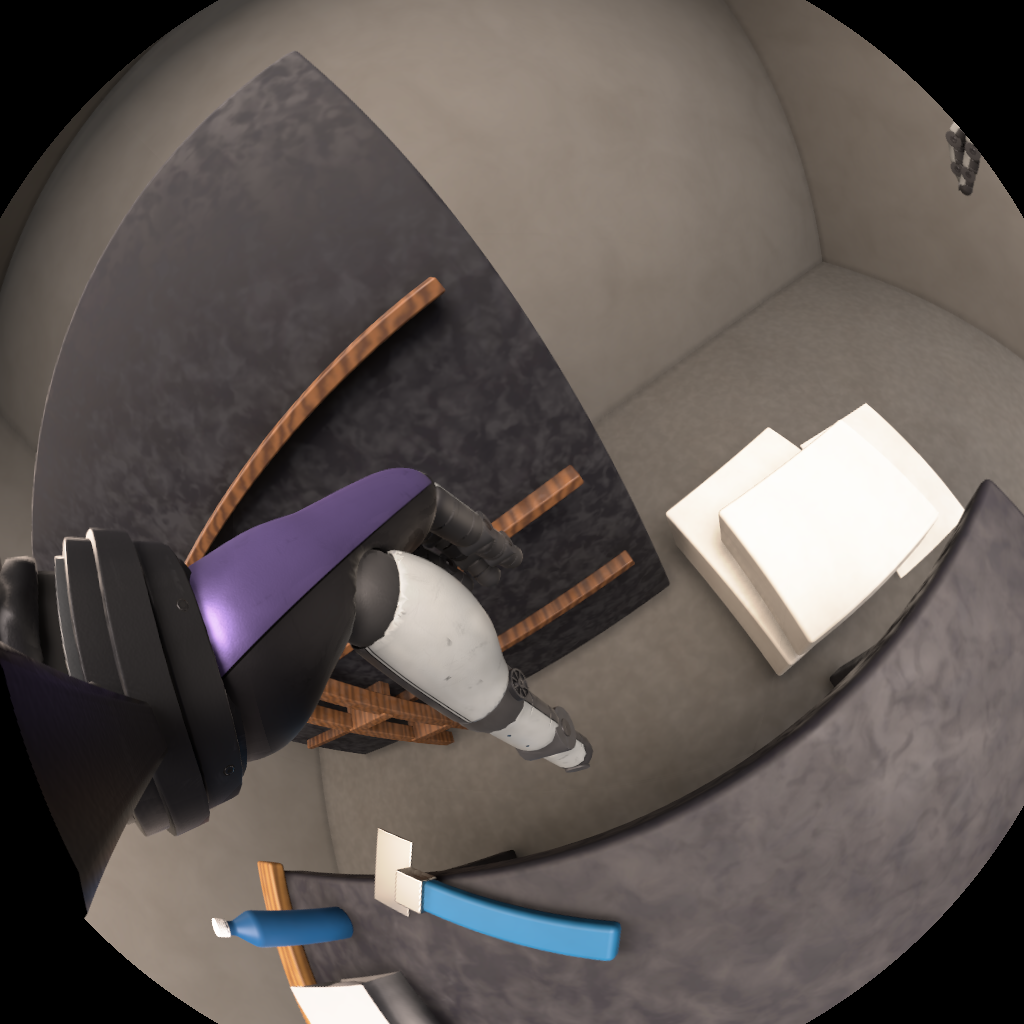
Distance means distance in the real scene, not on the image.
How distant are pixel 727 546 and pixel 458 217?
1.411 m

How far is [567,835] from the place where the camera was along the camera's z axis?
791 millimetres

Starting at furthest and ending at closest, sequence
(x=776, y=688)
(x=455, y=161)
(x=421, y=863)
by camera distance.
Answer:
(x=421, y=863) > (x=455, y=161) > (x=776, y=688)

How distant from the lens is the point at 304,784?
1.276 meters

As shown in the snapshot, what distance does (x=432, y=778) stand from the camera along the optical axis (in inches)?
44.83

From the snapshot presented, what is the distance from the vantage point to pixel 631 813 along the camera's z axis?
75.0 cm

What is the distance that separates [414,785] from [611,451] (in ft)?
5.707

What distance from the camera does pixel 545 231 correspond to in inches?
43.09

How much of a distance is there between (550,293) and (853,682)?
5.002 feet

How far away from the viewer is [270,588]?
3.13 inches

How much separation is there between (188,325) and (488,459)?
1.689 ft

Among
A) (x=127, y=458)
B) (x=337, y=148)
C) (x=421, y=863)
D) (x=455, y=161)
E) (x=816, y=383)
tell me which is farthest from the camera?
(x=816, y=383)

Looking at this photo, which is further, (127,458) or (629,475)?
(629,475)

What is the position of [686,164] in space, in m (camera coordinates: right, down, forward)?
(0.821, -1.635, 0.948)

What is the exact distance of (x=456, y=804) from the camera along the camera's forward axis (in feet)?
3.363

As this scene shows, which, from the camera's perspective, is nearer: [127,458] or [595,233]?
[127,458]

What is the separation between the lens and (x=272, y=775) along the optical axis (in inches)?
45.76

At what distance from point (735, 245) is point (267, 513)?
2311 millimetres

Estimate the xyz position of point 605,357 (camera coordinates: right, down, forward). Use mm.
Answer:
(444, -733, 1541)

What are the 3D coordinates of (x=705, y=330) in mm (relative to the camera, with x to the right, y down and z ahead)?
(1068, -1002, 1586)

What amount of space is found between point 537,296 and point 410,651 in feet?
4.880

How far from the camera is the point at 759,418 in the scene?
4.028 feet
